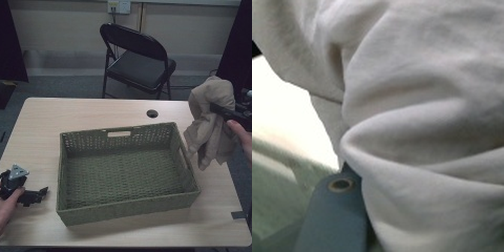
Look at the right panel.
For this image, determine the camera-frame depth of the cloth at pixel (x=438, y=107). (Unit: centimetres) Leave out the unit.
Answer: 6.2
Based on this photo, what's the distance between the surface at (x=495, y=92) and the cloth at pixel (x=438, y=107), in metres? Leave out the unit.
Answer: 0.011
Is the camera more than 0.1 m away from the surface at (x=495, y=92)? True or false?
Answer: false
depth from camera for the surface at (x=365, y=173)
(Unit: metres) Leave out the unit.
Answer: 0.069
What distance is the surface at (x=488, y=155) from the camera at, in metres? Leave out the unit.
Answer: 0.064
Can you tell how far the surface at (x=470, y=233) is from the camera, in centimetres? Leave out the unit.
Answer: 6.4
